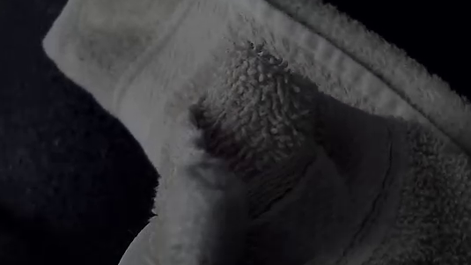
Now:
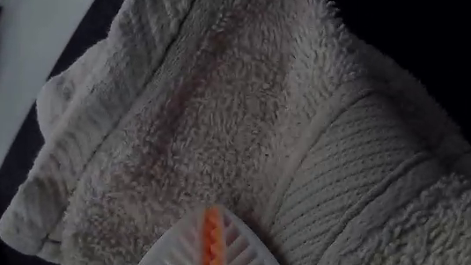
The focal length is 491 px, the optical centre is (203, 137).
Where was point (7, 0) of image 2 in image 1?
out of view
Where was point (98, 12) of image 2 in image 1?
out of view
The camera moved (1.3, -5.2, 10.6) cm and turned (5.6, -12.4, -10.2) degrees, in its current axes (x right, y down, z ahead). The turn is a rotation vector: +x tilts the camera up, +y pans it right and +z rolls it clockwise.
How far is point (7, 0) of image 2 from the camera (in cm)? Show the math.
Match in image 1: out of view, so can't triangulate
Depth by eye ≈ 82.2 cm
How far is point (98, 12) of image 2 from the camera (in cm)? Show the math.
Match in image 1: out of view, so can't triangulate
Depth by eye ≈ 32.7 cm
